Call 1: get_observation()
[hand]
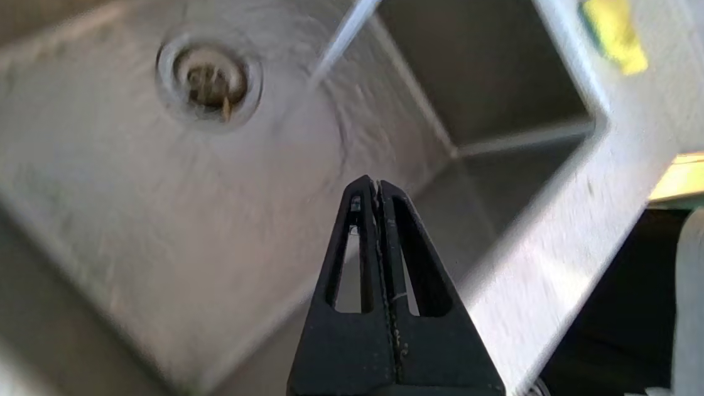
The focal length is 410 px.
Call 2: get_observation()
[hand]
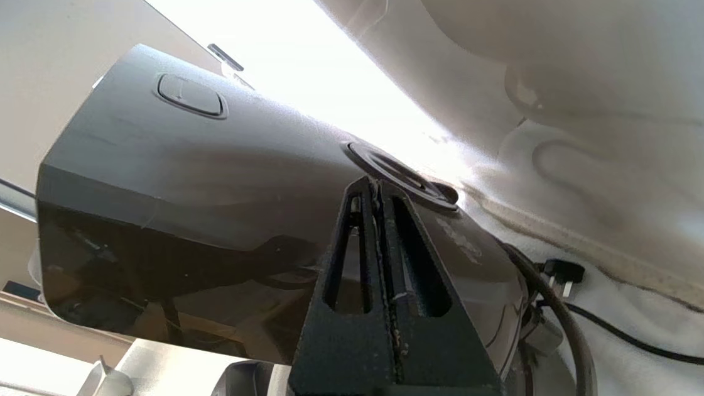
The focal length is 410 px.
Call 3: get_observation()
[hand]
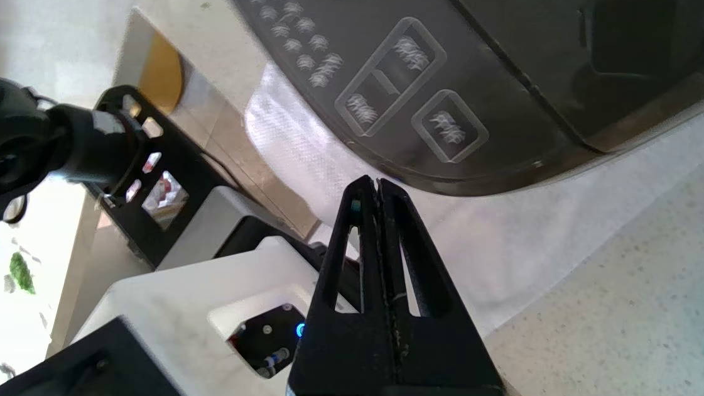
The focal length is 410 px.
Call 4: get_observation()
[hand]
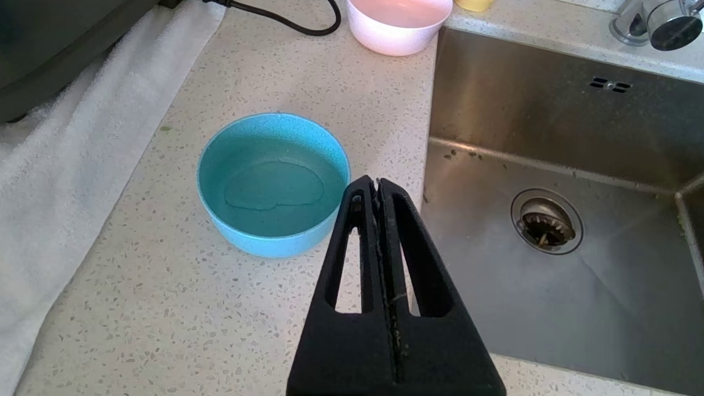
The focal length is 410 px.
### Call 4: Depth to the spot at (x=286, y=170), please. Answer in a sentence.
The distance between the lens and the spot at (x=286, y=170) is 35.9 cm.

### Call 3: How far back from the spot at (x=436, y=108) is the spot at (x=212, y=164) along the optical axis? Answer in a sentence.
The depth gap between the spot at (x=436, y=108) and the farther spot at (x=212, y=164) is 28.1 cm.

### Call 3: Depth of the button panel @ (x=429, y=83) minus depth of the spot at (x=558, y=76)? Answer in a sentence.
With the spot at (x=558, y=76) set to zero depth, the button panel @ (x=429, y=83) sits at 2.3 cm.

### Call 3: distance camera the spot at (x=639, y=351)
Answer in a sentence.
The camera's distance to the spot at (x=639, y=351) comes out to 30.4 cm.

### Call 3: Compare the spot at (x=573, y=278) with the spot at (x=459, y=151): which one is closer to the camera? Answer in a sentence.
Of the spot at (x=573, y=278) and the spot at (x=459, y=151), the shallower in depth is the spot at (x=459, y=151).

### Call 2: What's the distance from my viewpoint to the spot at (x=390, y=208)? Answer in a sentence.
Seen from the camera, the spot at (x=390, y=208) lies at a depth of 11.7 cm.

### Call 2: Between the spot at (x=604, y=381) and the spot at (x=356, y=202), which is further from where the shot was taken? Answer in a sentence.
Comparing the spot at (x=356, y=202) with the spot at (x=604, y=381), the object at greater depth is the spot at (x=604, y=381).

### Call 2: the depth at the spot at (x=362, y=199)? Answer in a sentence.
The estimated depth of the spot at (x=362, y=199) from the camera is 12.4 cm.

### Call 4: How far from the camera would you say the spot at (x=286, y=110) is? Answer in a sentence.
The camera sees the spot at (x=286, y=110) at a depth of 40.8 cm.

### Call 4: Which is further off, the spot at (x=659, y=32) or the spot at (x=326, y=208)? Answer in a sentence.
Depth comparison of the spot at (x=659, y=32) and the spot at (x=326, y=208): the farther is the spot at (x=659, y=32).

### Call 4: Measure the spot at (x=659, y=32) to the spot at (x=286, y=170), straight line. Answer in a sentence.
The distance from the spot at (x=659, y=32) to the spot at (x=286, y=170) is 51.3 cm.

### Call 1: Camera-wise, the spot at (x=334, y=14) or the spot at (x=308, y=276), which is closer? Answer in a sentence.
Measured from the camera, the closer of the spot at (x=334, y=14) and the spot at (x=308, y=276) is the spot at (x=308, y=276).

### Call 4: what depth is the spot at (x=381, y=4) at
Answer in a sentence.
The spot at (x=381, y=4) is at a depth of 49.7 cm.

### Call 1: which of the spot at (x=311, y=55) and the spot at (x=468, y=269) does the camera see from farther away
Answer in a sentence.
Looking at the spot at (x=311, y=55) and the spot at (x=468, y=269), the one further back is the spot at (x=311, y=55).

